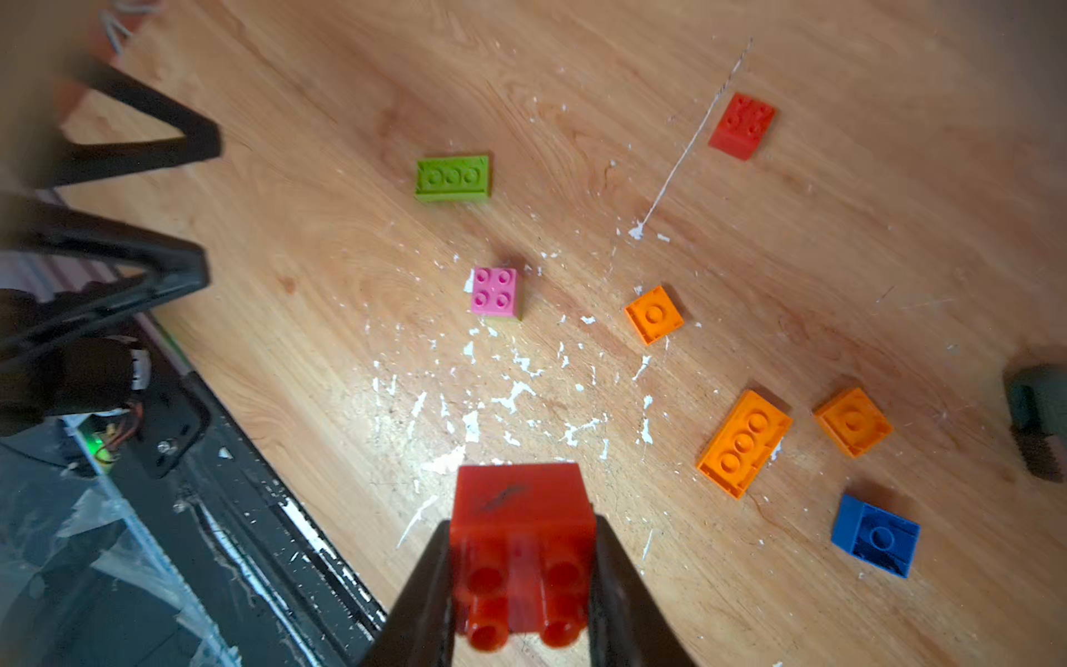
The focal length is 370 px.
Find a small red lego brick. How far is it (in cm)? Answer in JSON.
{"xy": [739, 133], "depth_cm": 27.6}
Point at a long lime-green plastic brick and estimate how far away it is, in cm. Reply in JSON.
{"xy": [453, 179], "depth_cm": 32.2}
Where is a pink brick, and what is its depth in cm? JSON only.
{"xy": [494, 295], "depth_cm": 27.3}
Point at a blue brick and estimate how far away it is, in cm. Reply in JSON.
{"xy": [876, 536], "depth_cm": 23.8}
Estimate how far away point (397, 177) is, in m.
0.342
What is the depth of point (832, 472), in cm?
25.8
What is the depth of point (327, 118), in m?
0.362
